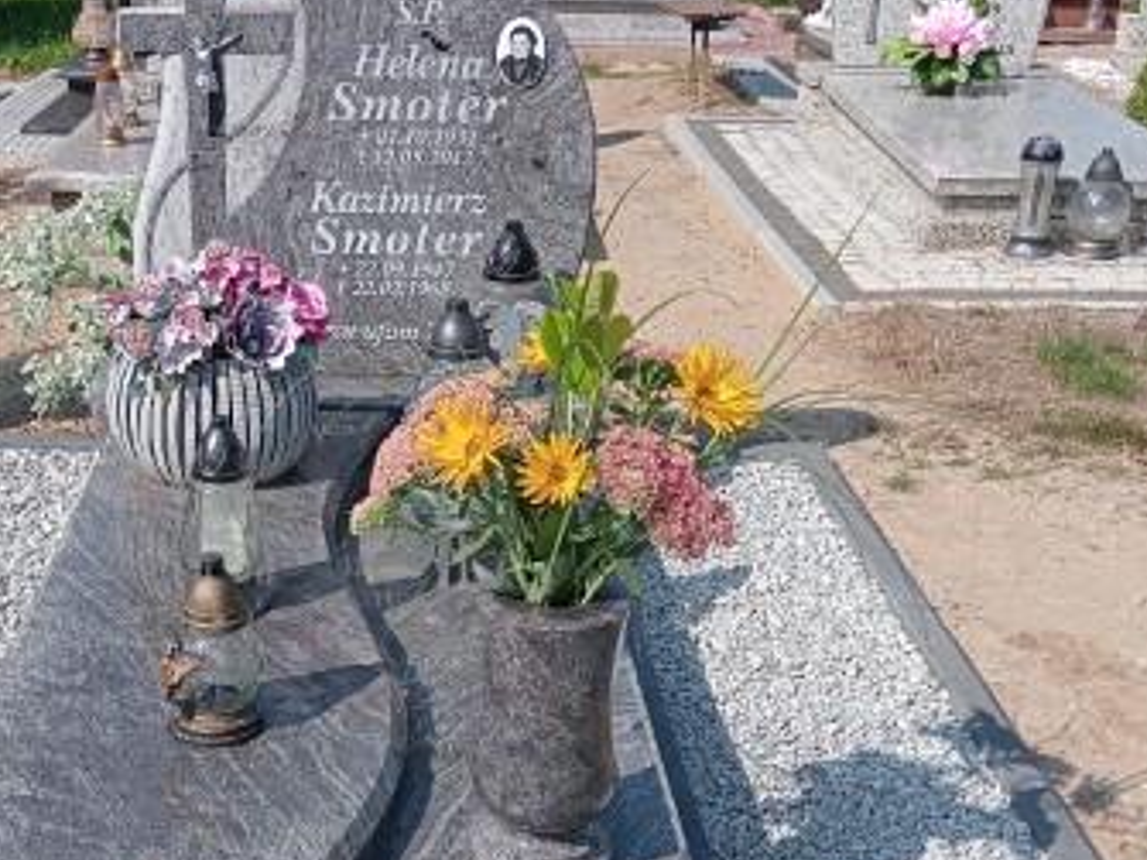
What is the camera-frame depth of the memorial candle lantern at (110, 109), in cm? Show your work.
Opposite edges: (107, 61), (118, 146)
Actual span across the line of sight ≈ 32.4 cm
Span in the image = √((118 − 107)² + (146 − 61)²) = 86 px
Focal length ≈ 1770 px
Depth = focal length × actual span / span in the image = 1770 × 32.4 / 86 = 666.8 cm
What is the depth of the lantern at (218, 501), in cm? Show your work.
Opposite edges: (225, 414), (225, 572)
Actual span across the line of sight ≈ 23.0 cm
Span in the image = 572 − 414 = 158 px
Depth = focal length × actual span / span in the image = 1770 × 23.0 / 158 = 257.7 cm
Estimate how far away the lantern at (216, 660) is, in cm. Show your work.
Opposite edges: (210, 552), (209, 745)
Actual span across the line of sight ≈ 23.6 cm
Span in the image = √((210 − 209)² + (745 − 552)²) = 193 px
Depth = focal length × actual span / span in the image = 1770 × 23.6 / 193 = 216.4 cm
